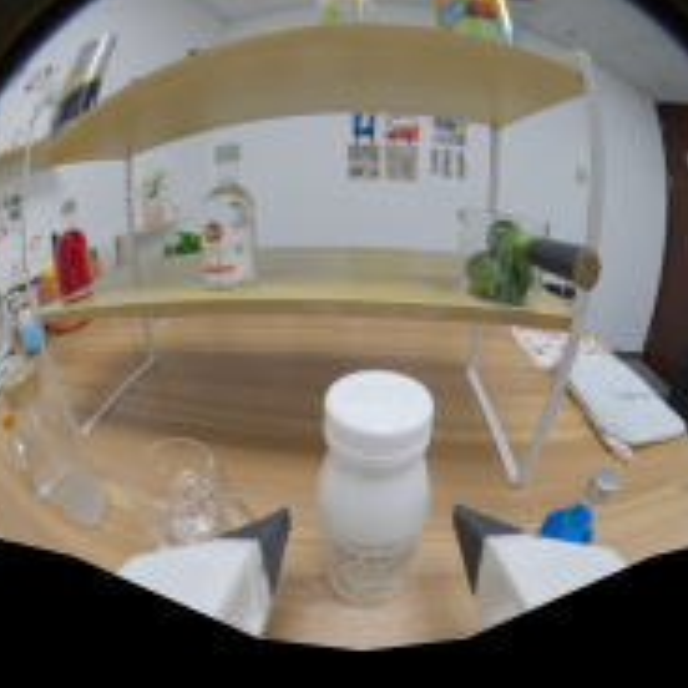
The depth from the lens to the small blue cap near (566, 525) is 136 millimeters.
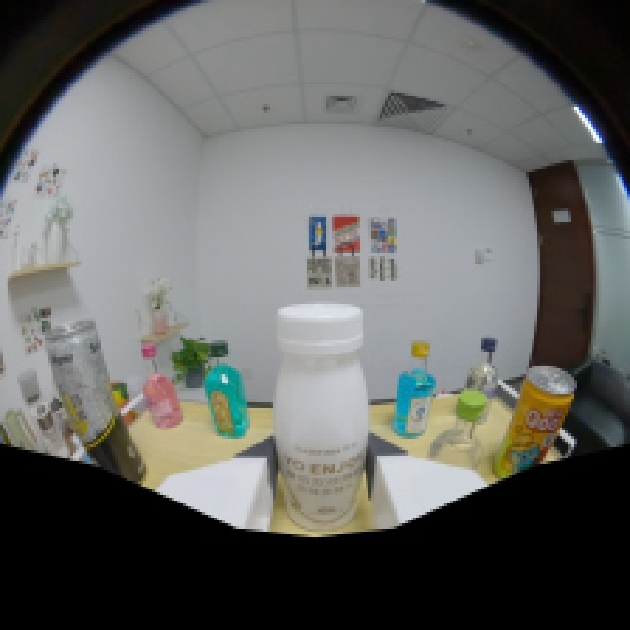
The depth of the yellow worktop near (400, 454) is 94 millimeters.
